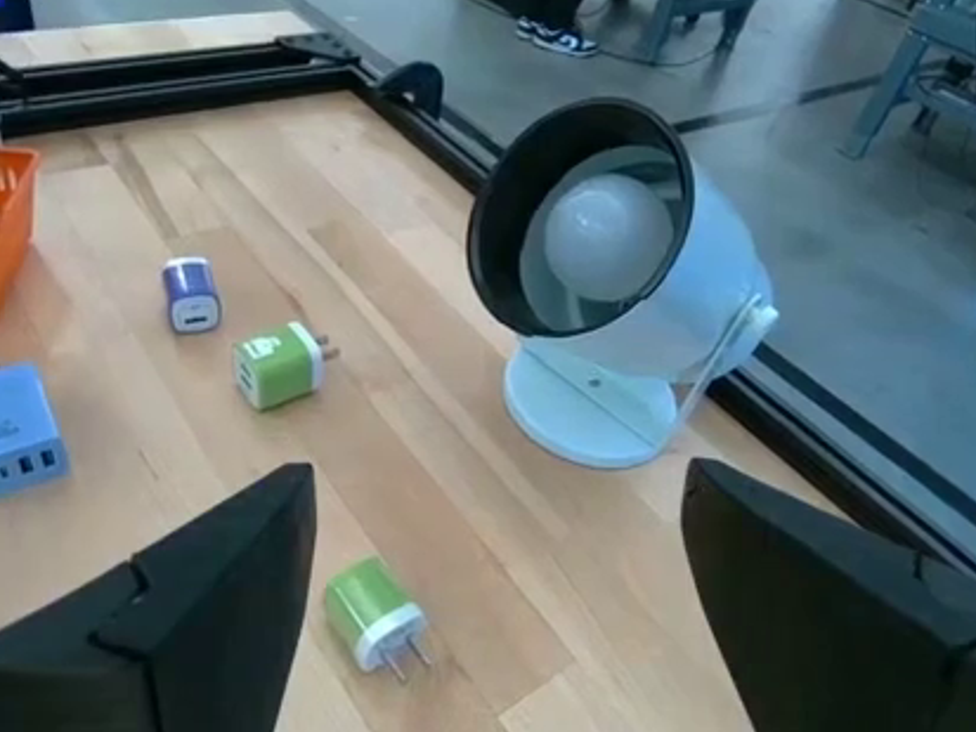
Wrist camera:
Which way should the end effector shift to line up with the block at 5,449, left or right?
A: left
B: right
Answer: A
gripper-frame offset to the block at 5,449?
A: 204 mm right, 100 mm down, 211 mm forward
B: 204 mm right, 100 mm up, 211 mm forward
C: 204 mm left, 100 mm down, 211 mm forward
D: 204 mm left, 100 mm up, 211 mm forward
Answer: C
